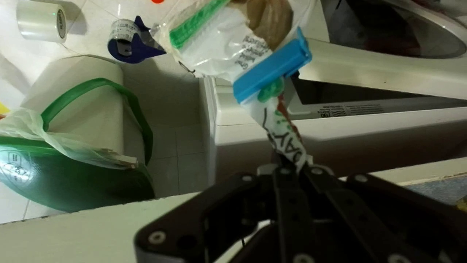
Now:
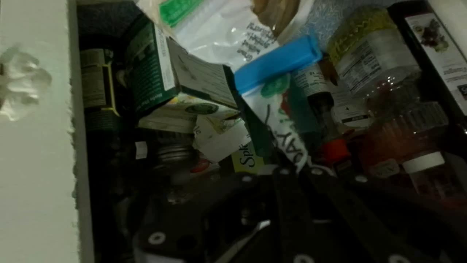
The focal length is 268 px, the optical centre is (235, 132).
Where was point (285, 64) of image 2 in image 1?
moved
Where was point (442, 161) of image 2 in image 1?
out of view
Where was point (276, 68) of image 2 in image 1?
moved
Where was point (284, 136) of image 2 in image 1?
moved
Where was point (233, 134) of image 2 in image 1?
out of view
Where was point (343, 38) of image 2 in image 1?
out of view
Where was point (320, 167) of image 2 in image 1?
on the gripper
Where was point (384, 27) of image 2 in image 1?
out of view
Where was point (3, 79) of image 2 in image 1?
out of view
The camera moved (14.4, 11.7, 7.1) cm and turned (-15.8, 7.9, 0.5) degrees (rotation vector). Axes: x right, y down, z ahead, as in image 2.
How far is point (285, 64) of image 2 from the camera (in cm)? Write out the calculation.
In image 1: it moved, so can't triangulate
Estimated depth ≈ 13.3 cm
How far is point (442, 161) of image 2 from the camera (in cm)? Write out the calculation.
In image 1: out of view, so can't triangulate
Estimated depth ≈ 29.3 cm
